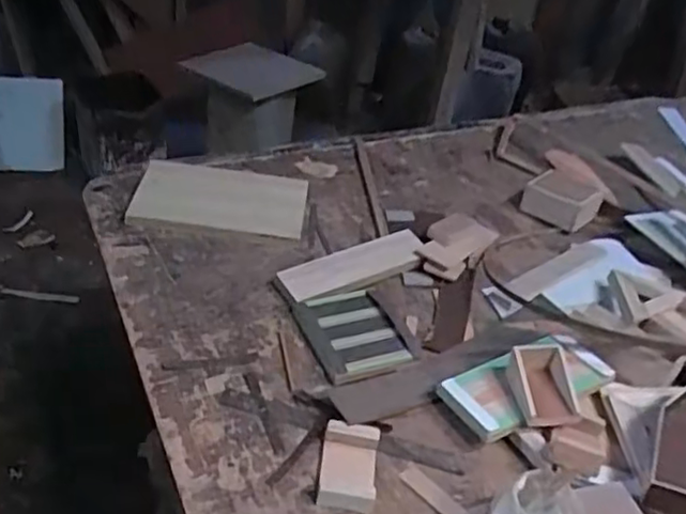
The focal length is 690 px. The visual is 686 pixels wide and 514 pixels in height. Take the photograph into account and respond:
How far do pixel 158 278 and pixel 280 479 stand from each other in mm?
314

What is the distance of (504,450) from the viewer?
2.300ft

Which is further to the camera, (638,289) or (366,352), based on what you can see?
(638,289)

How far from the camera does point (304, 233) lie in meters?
0.923

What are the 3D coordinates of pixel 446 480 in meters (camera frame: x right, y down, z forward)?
(0.098, 0.215, 0.662)

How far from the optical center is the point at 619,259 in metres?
0.921

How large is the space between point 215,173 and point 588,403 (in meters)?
0.578

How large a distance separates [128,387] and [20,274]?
60.0cm

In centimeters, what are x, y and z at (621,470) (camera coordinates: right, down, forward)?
(26.2, 20.5, 67.9)

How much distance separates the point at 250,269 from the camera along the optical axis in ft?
2.798

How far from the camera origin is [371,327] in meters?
0.786

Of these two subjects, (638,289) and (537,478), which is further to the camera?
(638,289)

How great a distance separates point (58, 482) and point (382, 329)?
0.942 m

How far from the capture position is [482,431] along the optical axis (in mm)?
693

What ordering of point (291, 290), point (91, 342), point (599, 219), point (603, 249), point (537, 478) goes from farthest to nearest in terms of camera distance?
point (91, 342), point (599, 219), point (603, 249), point (291, 290), point (537, 478)

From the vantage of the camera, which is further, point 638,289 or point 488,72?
point 488,72

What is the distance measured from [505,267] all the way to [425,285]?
0.114m

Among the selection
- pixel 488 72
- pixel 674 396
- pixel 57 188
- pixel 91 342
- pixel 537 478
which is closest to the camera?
pixel 537 478

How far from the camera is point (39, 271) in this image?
6.163ft

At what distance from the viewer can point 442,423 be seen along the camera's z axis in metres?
0.710

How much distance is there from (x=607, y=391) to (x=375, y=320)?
251mm

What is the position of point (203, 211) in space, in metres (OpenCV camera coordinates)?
(-0.191, -0.063, 0.925)

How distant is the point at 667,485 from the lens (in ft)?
2.032
